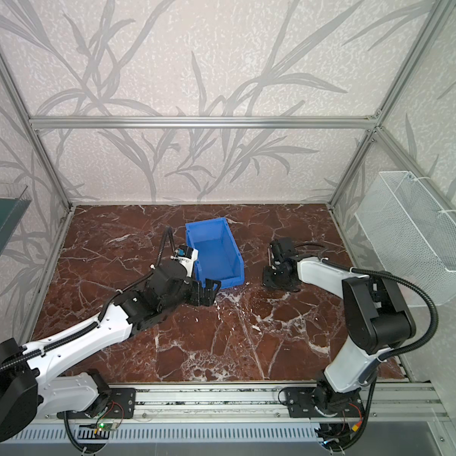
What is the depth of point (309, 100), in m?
0.932
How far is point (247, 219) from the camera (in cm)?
118.7
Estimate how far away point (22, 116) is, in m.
0.920
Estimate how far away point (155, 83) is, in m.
0.886
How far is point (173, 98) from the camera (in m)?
0.925
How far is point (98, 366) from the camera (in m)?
0.820
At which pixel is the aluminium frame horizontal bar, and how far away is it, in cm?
(351, 122), 95.6 cm
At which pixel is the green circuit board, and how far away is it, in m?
(108, 426), 0.713 m
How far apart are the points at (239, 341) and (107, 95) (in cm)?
89.0
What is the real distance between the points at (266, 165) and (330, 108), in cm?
29.3
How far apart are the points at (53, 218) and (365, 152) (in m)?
1.262
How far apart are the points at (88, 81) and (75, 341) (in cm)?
77.8
